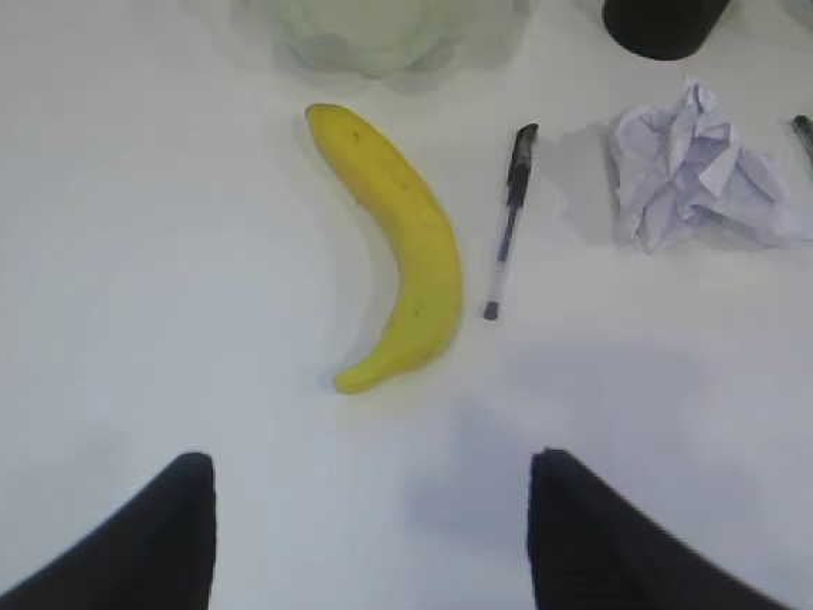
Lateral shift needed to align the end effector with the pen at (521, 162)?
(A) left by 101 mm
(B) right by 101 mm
B
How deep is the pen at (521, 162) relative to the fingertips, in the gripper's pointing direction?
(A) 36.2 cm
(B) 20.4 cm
A
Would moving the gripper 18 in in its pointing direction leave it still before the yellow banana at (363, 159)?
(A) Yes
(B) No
B
